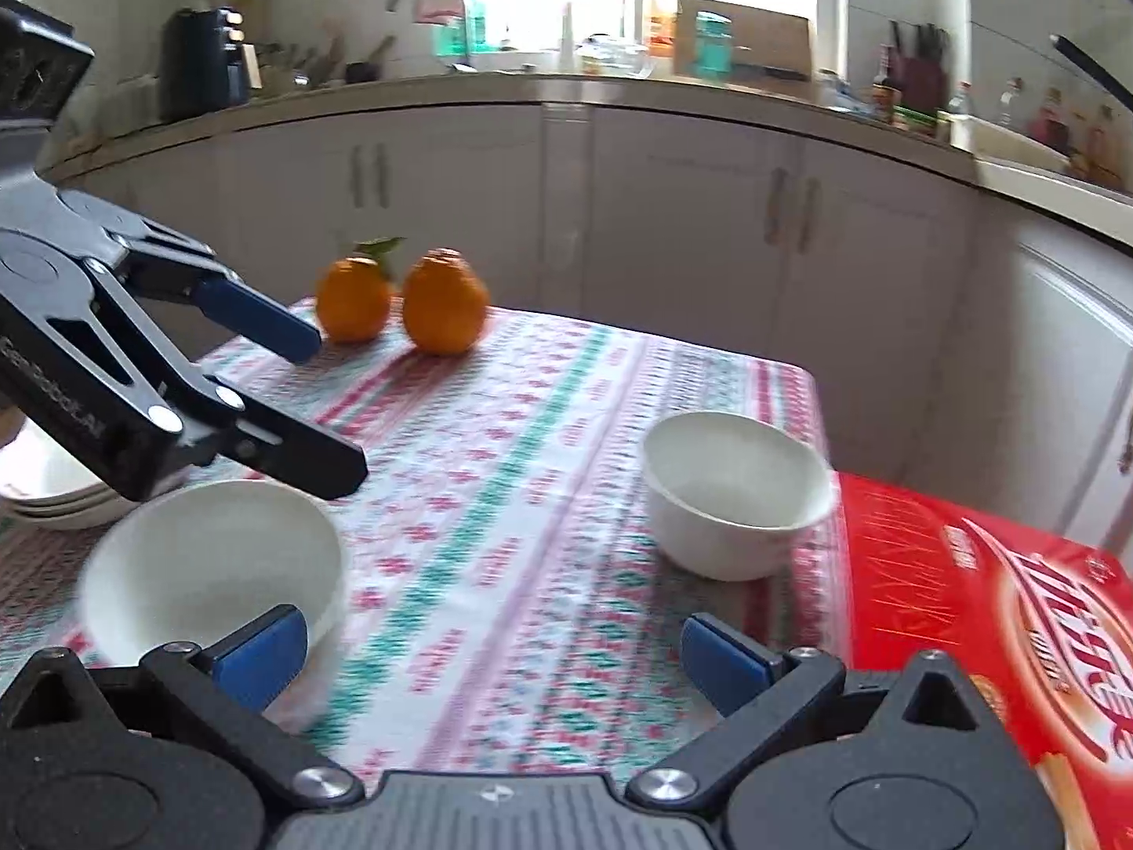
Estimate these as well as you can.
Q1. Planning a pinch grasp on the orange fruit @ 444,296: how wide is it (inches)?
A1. 2.9

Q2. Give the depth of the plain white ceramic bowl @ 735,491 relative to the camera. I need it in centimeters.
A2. 32.8

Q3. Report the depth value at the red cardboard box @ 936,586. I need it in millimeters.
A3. 290

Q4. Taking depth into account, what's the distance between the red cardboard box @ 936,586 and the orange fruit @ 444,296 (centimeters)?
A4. 43.7

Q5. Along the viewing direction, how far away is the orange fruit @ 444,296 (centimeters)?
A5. 47.8

